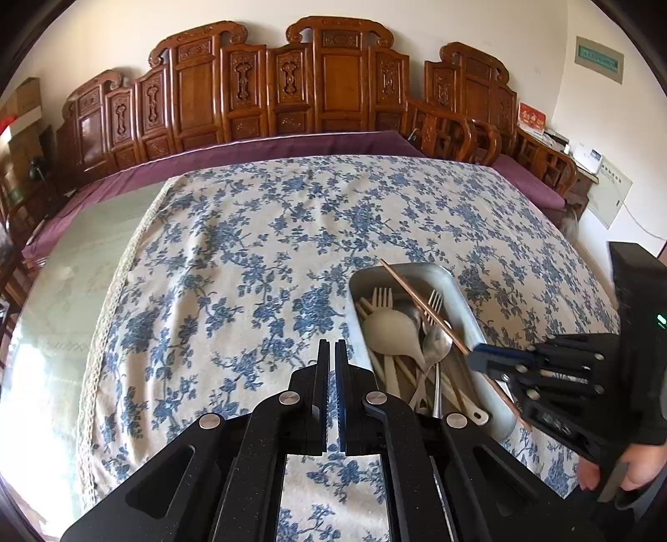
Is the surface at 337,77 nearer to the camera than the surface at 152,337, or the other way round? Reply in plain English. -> The surface at 152,337.
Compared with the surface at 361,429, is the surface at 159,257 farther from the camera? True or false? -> True
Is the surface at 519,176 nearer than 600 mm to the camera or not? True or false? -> False
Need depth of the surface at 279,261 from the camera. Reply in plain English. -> Roughly 348 mm.
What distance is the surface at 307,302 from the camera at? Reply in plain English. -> The depth is 306 mm.
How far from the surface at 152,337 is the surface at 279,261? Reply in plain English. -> That's roughly 202 mm.
